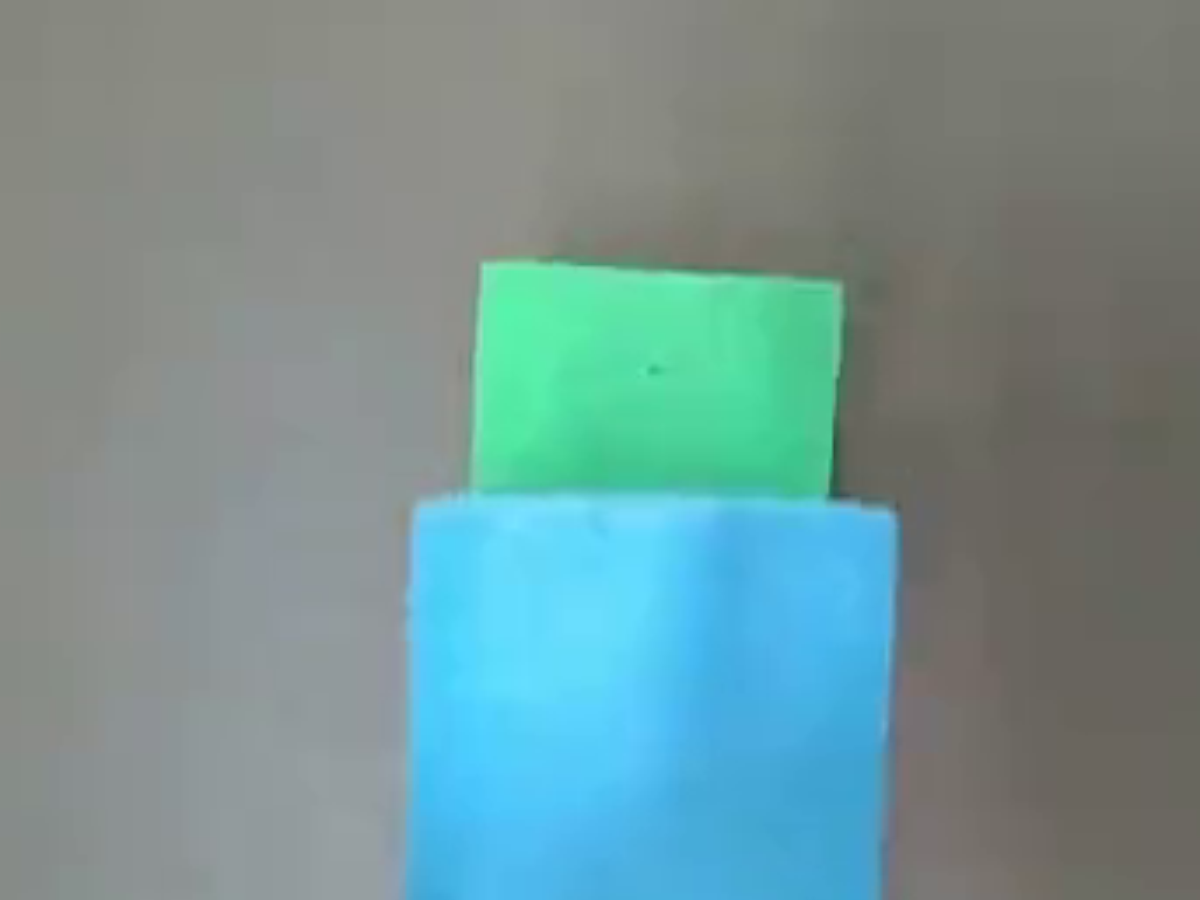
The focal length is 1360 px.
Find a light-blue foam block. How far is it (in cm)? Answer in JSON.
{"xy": [645, 670], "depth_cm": 17.5}
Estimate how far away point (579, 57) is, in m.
0.278
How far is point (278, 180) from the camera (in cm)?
27.7
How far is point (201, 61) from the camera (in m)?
0.275
